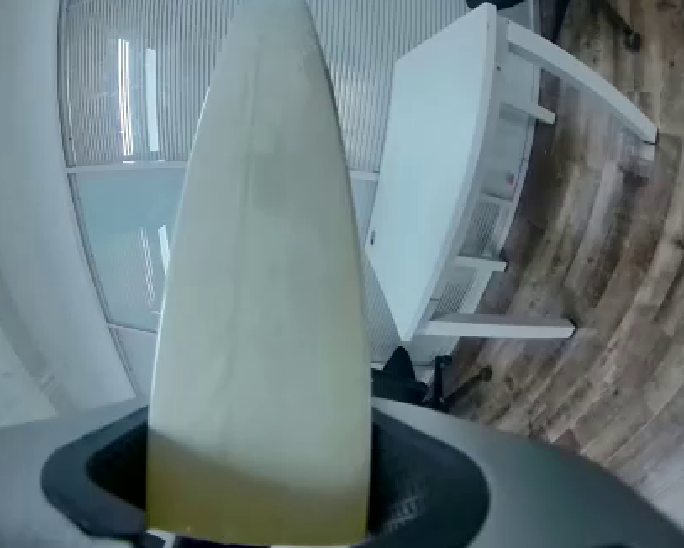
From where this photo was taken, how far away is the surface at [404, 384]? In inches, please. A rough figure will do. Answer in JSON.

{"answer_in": 45}

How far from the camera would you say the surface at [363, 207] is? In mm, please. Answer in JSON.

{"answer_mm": 1098}

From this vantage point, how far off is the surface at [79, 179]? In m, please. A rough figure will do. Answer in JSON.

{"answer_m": 0.78}

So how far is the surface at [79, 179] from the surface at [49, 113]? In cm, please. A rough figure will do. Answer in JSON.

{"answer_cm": 41}

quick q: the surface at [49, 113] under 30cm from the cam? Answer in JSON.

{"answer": false}

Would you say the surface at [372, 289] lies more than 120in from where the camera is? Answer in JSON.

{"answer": false}

